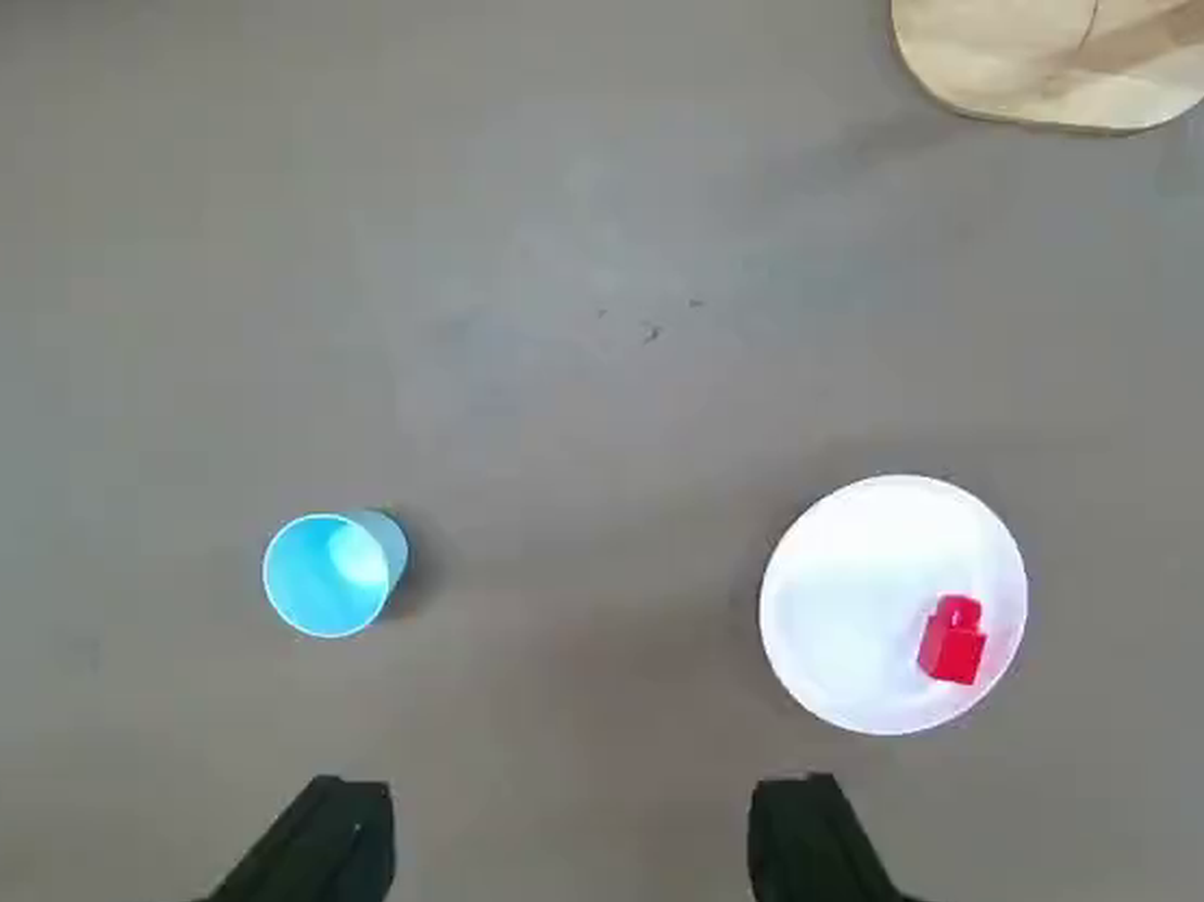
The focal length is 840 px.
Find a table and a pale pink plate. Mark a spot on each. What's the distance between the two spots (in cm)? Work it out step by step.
Table: pixel (584, 391), depth ≈ 56.4 cm
Pale pink plate: pixel (842, 608), depth ≈ 58.4 cm
Gap in the image plane ≈ 23.1 cm
Depth gap = 58.4 - 56.4 = 2.0 cm
Straight-line distance = √(gap in the image plane² + depth gap²) = √(23.1² + 2.0²) = 23.2 cm
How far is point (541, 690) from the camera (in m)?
0.602
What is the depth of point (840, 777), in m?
0.615
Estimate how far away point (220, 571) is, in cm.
58.6
